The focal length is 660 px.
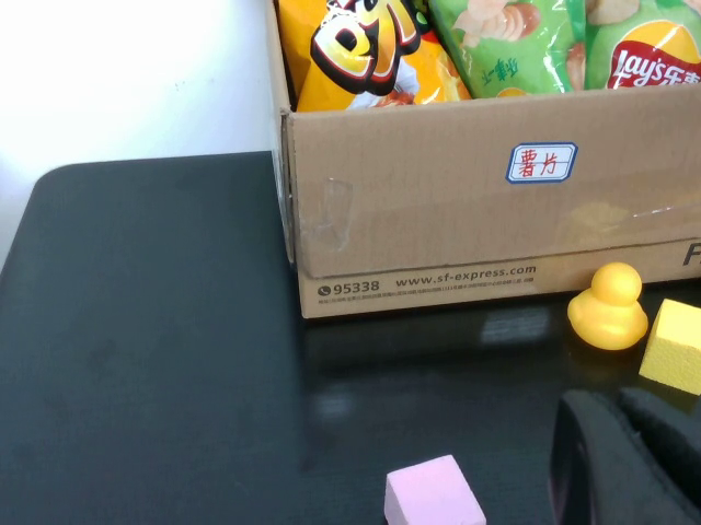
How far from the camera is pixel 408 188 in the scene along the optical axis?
372 millimetres

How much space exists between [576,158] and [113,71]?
40.7 centimetres

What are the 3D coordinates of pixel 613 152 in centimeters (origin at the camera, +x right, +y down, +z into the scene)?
(15.0, -6.7, 37.5)

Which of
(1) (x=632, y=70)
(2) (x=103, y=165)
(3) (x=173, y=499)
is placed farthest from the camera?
(2) (x=103, y=165)

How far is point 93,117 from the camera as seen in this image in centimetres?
60.4

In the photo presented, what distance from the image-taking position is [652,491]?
0.260ft

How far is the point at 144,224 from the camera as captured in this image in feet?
1.748

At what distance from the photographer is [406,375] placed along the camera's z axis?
407 millimetres

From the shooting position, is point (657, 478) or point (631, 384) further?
point (631, 384)

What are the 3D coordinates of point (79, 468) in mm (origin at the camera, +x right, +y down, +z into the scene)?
(-144, 107, 361)

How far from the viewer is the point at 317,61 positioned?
47.3cm

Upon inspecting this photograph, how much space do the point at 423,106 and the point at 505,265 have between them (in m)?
0.135

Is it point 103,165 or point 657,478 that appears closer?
point 657,478

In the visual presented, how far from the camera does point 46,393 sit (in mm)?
401

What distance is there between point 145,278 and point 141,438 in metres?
0.142

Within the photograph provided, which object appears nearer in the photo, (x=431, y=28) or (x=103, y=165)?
(x=431, y=28)

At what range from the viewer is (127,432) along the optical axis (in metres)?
0.378

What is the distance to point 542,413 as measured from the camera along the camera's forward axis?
15.11 inches

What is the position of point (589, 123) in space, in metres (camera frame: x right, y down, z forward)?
(0.131, -0.080, 0.359)

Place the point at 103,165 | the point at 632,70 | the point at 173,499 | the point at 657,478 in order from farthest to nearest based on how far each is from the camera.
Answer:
the point at 103,165, the point at 632,70, the point at 173,499, the point at 657,478

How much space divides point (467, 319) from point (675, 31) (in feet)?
0.741

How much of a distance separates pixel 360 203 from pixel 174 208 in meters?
0.231

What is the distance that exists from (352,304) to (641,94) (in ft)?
0.681
